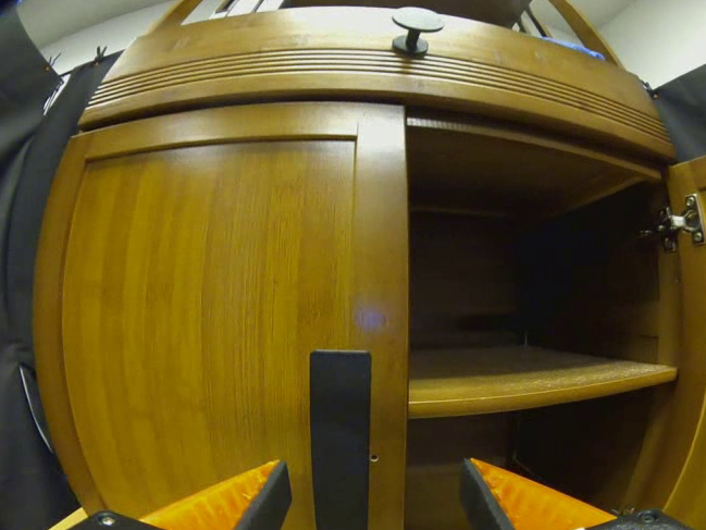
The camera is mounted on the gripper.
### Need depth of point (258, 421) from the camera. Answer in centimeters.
About 18.8 cm

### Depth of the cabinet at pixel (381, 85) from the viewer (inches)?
About 8.7 in

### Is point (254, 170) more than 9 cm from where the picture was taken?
Yes

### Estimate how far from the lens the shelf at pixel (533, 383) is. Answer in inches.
About 8.7 in

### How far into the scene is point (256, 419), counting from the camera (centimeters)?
About 18.8 cm

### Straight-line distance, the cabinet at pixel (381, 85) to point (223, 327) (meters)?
About 0.214 m

